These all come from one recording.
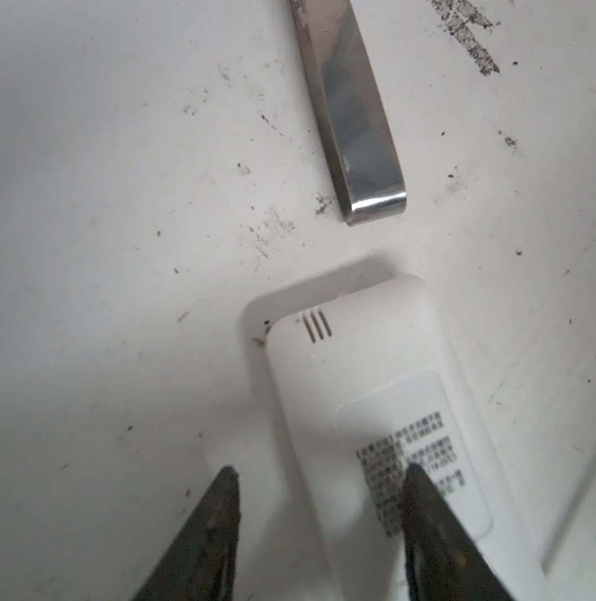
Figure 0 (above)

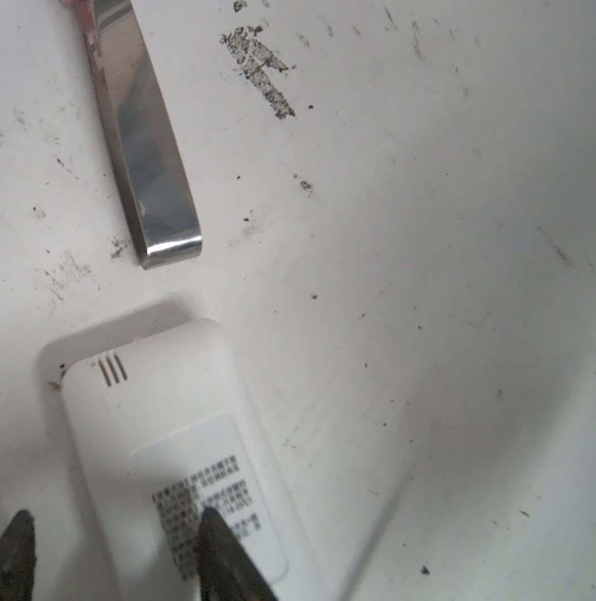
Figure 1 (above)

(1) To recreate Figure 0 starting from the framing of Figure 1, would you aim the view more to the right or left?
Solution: left
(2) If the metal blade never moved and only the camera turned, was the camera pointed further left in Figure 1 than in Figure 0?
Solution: no
